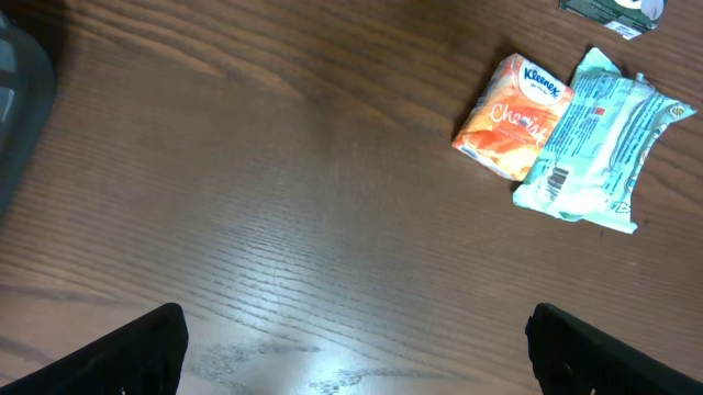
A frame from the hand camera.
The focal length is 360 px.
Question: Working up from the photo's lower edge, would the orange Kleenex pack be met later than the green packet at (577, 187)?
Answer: yes

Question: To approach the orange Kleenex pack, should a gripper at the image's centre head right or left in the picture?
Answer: right

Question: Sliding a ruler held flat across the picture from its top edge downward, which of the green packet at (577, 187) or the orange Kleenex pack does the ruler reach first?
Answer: the orange Kleenex pack

